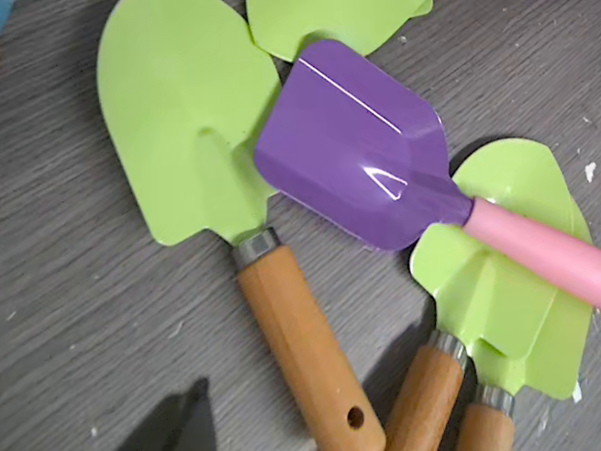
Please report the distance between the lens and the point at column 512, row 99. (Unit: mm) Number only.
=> 306
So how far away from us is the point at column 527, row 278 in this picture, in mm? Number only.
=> 292
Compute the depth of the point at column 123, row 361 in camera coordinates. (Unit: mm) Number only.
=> 246
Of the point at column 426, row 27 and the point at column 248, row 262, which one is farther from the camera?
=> point at column 426, row 27
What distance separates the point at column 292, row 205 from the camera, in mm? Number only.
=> 269
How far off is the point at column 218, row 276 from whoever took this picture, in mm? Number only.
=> 258
